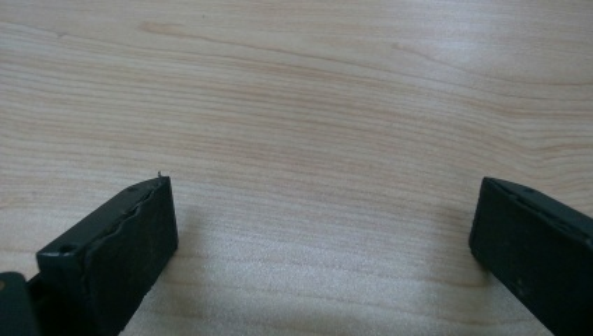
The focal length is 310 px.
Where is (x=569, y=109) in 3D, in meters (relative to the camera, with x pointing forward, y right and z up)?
(0.122, 0.110, 0.023)

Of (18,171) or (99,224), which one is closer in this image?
(99,224)

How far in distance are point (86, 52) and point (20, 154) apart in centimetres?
5.3

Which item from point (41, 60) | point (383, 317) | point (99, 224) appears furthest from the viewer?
point (41, 60)

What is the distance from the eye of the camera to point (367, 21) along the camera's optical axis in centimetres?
14.4

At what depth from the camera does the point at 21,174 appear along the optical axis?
0.108 metres

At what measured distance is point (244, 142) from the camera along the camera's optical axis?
114mm

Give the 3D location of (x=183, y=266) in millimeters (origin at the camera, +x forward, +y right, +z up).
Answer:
(93, -34, -30)

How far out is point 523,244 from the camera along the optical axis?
68 millimetres

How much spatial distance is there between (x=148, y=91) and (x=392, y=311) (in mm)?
120

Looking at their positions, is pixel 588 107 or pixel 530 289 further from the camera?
pixel 588 107

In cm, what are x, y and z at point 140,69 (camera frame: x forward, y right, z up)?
(13.0, -6.7, 4.2)

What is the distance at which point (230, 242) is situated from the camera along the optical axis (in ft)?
0.317

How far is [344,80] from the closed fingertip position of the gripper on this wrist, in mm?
47

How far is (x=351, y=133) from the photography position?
4.55 inches

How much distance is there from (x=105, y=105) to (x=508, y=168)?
156mm

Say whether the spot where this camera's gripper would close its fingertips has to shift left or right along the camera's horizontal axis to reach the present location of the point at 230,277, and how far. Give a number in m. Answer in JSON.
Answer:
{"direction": "left", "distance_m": 0.029}

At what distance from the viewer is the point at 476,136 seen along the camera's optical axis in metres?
0.115

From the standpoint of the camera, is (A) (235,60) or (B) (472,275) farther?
(A) (235,60)

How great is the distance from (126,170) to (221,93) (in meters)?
0.046

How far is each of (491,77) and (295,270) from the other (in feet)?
0.377

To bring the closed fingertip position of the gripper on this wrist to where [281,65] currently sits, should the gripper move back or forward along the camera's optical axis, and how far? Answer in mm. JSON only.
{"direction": "forward", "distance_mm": 19}

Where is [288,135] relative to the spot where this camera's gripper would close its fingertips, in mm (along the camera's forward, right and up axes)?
(3, -12, 19)

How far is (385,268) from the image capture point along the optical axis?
0.093 m

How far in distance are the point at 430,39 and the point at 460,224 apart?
87 millimetres

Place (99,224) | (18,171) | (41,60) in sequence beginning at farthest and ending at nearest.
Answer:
(41,60) > (18,171) > (99,224)

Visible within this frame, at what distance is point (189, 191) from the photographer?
10.5 centimetres
